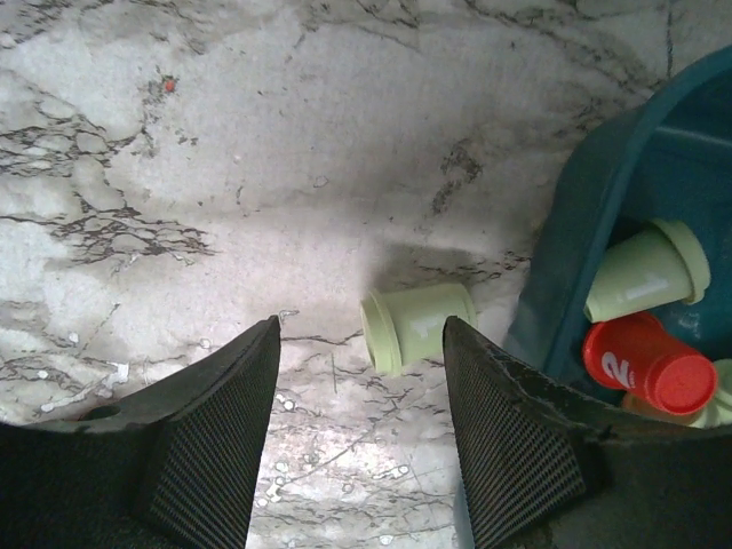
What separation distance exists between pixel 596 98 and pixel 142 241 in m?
0.20

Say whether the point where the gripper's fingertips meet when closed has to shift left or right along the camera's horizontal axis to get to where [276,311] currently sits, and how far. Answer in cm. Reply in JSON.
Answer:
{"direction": "left", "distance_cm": 3.5}

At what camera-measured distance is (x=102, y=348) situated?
0.659ft

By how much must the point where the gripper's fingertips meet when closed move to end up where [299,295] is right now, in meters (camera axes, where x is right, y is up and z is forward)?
(-0.025, 0.010, 0.050)

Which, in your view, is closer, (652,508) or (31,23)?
(652,508)

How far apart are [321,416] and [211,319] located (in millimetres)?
68

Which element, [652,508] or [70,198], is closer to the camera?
[652,508]

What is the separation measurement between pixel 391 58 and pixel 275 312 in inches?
4.63

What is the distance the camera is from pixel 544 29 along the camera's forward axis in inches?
7.11

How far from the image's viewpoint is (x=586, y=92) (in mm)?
186

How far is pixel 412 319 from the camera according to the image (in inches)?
6.97

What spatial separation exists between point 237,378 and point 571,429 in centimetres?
6.7

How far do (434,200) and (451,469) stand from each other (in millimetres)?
129

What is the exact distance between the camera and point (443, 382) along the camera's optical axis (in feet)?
0.69

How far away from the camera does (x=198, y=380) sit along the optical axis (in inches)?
3.61

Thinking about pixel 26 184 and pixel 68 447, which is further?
pixel 26 184

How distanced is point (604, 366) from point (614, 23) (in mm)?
141

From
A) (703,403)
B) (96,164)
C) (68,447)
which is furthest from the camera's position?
(96,164)

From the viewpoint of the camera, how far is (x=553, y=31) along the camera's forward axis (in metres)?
0.18

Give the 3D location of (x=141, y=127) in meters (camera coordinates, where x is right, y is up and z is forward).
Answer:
(-0.094, 0.062, 0.183)

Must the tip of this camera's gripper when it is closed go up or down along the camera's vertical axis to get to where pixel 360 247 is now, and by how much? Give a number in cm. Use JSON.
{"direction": "up", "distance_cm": 3.1}

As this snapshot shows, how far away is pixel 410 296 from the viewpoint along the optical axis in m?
0.18

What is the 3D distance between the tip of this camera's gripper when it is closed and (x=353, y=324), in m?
0.05

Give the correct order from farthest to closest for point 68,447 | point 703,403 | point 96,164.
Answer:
point 96,164 > point 703,403 > point 68,447

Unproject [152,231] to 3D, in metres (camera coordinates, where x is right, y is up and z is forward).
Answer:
(-0.093, 0.020, 0.192)

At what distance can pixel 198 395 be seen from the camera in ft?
0.28

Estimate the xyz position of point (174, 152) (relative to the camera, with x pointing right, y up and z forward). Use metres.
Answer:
(-0.081, 0.052, 0.186)
